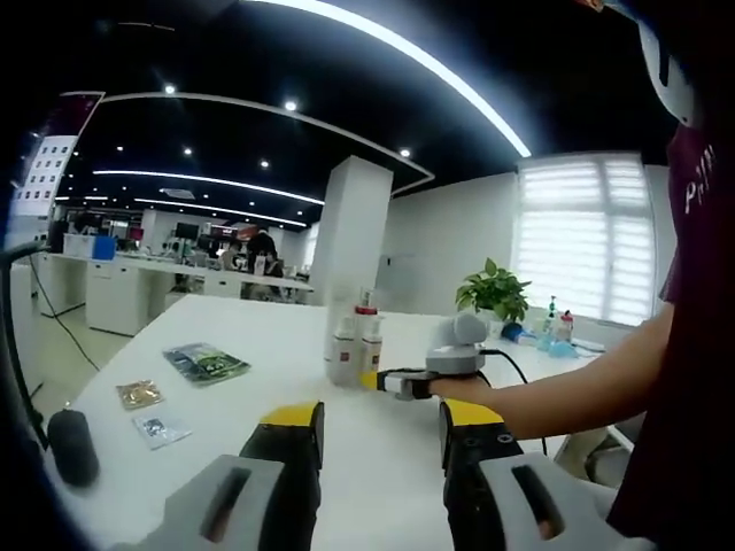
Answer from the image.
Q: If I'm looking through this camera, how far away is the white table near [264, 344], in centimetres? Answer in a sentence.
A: Along the camera's viewing axis, the white table near [264, 344] is 47.2 centimetres out.
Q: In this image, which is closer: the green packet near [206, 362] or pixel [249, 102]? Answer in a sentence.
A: From the camera's viewpoint, the closer of the green packet near [206, 362] and pixel [249, 102] is the green packet near [206, 362].
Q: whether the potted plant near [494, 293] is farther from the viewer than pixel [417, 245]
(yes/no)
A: no
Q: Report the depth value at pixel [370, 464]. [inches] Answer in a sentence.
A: The range from the camera to pixel [370, 464] is 7.4 inches.
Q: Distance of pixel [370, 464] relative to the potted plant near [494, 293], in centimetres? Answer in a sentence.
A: Pixel [370, 464] lies at a distance from the potted plant near [494, 293] of about 103.1 centimetres.
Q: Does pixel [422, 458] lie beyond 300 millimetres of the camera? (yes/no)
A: no
